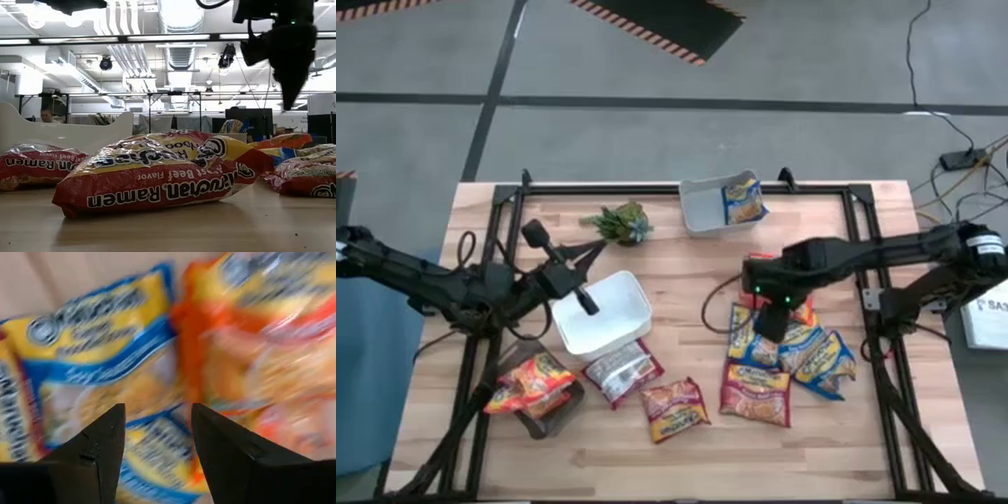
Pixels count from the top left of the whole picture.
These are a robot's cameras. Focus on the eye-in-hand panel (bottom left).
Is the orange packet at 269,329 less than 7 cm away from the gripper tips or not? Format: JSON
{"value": false}
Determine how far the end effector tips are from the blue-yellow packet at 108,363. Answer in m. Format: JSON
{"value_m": 0.093}
